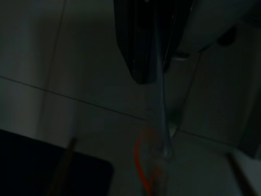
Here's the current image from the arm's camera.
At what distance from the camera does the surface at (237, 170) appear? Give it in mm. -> 572
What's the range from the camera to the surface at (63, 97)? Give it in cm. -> 74.2
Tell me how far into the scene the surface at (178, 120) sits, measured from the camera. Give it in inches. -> 27.9
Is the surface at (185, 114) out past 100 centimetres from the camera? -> no
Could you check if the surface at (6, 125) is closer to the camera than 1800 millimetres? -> yes
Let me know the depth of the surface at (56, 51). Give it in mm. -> 728
